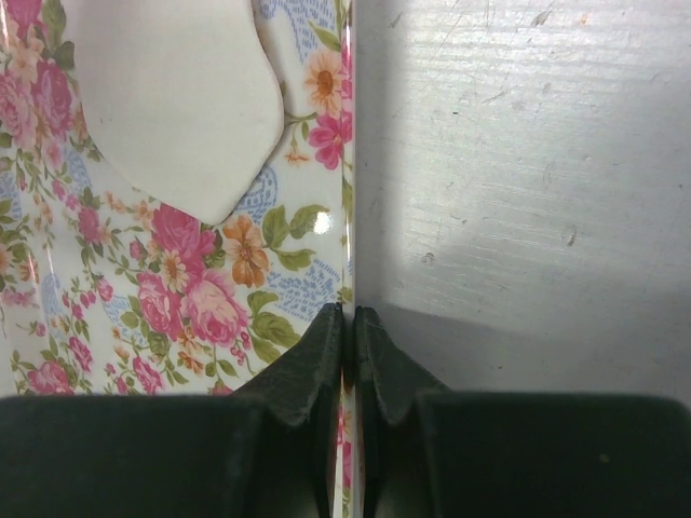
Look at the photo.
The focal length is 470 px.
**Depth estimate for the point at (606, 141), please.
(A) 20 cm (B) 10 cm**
B

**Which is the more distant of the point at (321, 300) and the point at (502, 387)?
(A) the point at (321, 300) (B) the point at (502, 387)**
A

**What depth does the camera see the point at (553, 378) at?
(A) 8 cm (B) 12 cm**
B

